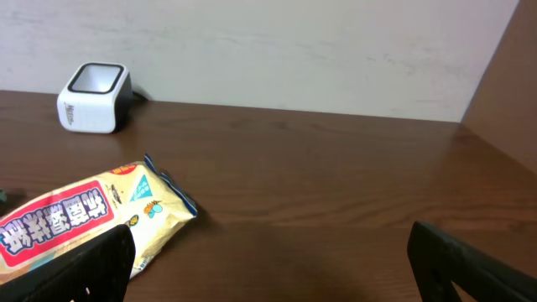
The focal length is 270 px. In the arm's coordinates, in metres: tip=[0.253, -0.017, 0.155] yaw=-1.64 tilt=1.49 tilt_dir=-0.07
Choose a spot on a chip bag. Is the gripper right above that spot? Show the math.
Chip bag: pixel (131, 196)
Where the gripper would land: below the picture
Offset right in the picture ≈ -0.127 m
Offset up in the picture ≈ 0.145 m
Picture right, in the arm's axes = (cos(yaw), sin(yaw)) = (cos(-1.64), sin(-1.64)) = (-0.069, -0.998)
Picture up, in the arm's axes = (-sin(yaw), cos(yaw)) = (0.998, -0.069)
Move = offset right · picture right + offset up · picture up = -0.127 · (-0.069, -0.998) + 0.145 · (0.998, -0.069) = (0.153, 0.117) m
Goal = tip + move = (0.253, -0.017) + (0.153, 0.117) = (0.406, 0.100) m
Distance to move = √(0.153² + 0.117²) = 0.193 m
Lined up (within 0.02 m)? 0.193 ≥ 0.02, so no
